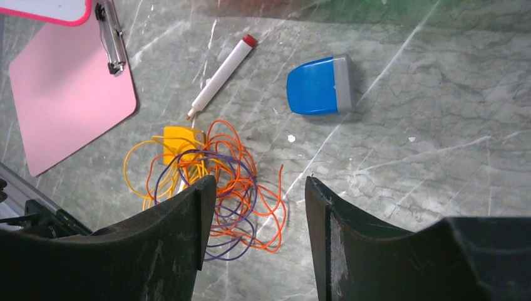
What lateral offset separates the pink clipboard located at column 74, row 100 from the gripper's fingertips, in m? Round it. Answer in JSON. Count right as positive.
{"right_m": -0.29}
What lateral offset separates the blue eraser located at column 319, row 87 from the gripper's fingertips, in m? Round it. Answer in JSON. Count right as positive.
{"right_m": 0.04}
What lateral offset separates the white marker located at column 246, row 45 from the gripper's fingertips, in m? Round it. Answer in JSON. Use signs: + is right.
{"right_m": -0.02}
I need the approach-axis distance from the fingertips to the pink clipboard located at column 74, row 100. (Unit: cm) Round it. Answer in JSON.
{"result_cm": 23}
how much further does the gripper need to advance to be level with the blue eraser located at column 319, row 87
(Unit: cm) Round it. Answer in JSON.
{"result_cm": 9}
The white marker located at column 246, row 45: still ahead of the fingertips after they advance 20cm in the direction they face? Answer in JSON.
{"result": false}
